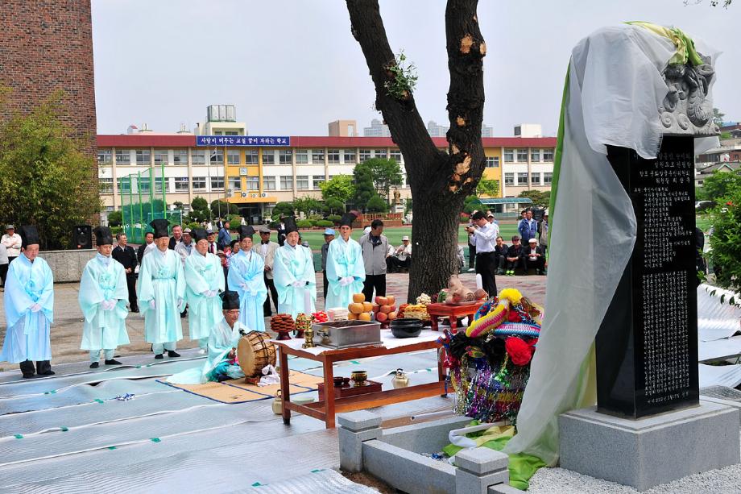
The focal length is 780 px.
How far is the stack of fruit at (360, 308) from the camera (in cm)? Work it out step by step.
Opposite edges: (360, 292), (360, 320)
Physical span ≈ 27.9 cm
Apparent span = 320 - 292 = 28 px
Distance = focal length × physical span / apparent span = 780 × 27.9 / 28 = 777.2 cm
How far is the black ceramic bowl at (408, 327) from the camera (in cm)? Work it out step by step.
Opposite edges: (389, 327), (423, 327)
Physical span ≈ 31.2 cm
Apparent span = 423 - 389 = 34 px
Distance = focal length × physical span / apparent span = 780 × 31.2 / 34 = 715.8 cm
